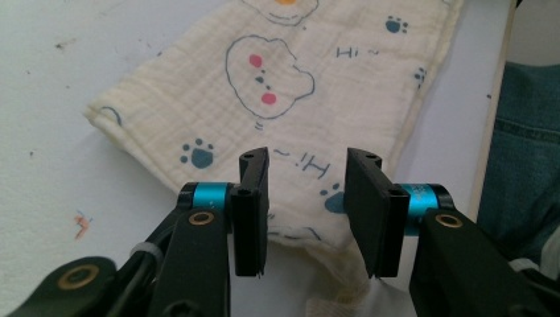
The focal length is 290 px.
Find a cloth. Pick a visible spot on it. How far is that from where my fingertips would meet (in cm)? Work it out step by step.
Where the fingertips would meet: pixel (304, 177), depth ≈ 11.4 cm
Cloth: pixel (297, 77), depth ≈ 17.6 cm
Ahead = object depth − fingertip depth = 17.6 − 11.4 = 6.2 cm
Right of the fingertips ≈ 0.1 cm
Down from the fingertips ≈ -5.7 cm
Total distance = √(ahead² + right² + down²) = √(6.2² + 0.1² + (-5.7)²) = 8.4 cm
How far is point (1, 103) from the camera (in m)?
0.163
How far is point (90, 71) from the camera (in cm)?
17.8
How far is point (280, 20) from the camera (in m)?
0.194
